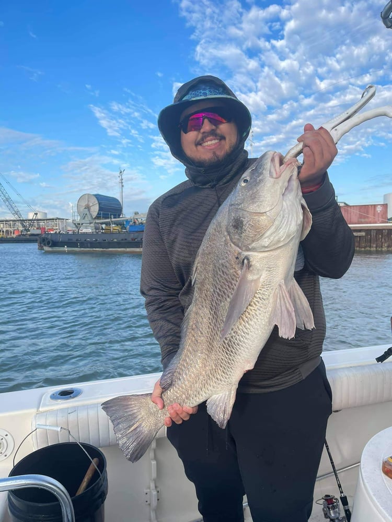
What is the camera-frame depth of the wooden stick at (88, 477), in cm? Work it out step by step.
Opposite edges: (97, 458), (78, 495)
Real size across the line of sight ≈ 26.4 cm
Size in the image = √((97 − 78)² + (495 − 458)²) = 42 px
Focal length ≈ 350 px
Distance = focal length × real size ÷ size in the image = 350 × 26.4 ÷ 42 = 220.0 cm
